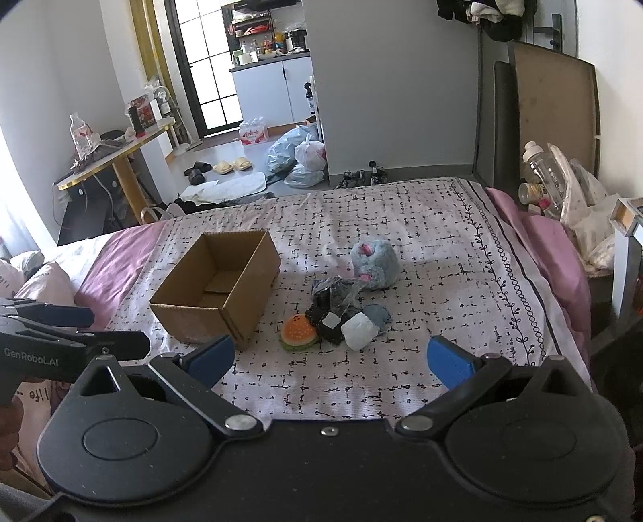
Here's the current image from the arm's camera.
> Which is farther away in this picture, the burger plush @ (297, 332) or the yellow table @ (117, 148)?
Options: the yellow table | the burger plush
the yellow table
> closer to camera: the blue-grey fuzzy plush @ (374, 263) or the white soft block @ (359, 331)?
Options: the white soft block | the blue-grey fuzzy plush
the white soft block
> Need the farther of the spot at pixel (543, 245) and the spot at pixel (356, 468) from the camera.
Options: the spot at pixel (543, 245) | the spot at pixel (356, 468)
the spot at pixel (543, 245)
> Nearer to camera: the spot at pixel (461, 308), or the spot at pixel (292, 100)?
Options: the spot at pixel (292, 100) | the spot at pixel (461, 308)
the spot at pixel (461, 308)
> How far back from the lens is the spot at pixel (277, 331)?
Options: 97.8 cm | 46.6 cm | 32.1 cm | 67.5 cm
46.6 cm
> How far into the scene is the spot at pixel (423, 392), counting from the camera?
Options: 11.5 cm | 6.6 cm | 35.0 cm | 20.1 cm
35.0 cm
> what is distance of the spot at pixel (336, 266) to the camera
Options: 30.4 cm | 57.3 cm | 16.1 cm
57.3 cm
